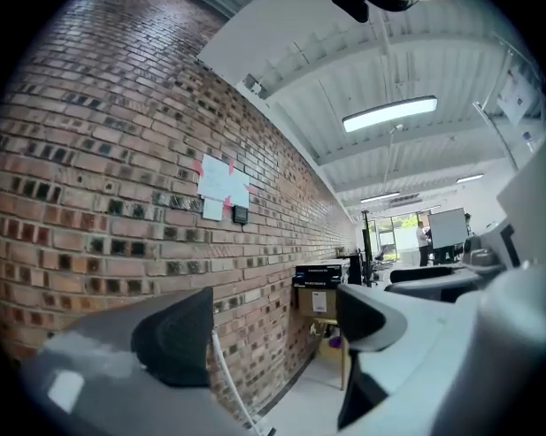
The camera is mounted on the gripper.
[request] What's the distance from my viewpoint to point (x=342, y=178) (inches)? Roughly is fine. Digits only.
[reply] 120
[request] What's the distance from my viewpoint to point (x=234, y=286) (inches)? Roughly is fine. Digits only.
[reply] 22
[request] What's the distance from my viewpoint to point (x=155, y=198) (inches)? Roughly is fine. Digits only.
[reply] 15
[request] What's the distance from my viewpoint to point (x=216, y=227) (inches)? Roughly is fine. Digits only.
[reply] 22
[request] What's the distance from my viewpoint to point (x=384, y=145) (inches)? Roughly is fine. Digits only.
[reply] 63
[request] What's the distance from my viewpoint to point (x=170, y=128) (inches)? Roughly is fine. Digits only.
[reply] 17
